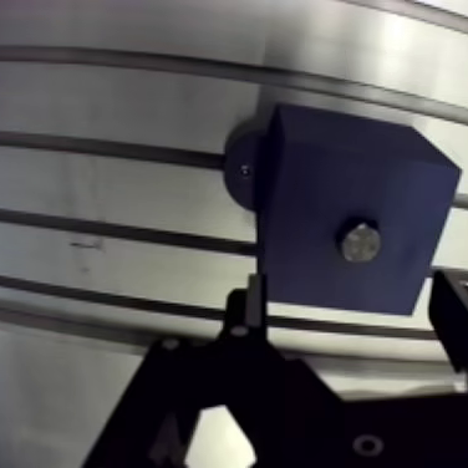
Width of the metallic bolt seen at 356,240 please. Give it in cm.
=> 1.7 cm
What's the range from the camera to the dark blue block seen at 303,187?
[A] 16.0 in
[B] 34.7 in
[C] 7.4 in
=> C
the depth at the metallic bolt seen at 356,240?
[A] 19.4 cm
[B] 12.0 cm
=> A
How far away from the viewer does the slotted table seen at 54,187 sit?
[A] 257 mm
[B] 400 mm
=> A
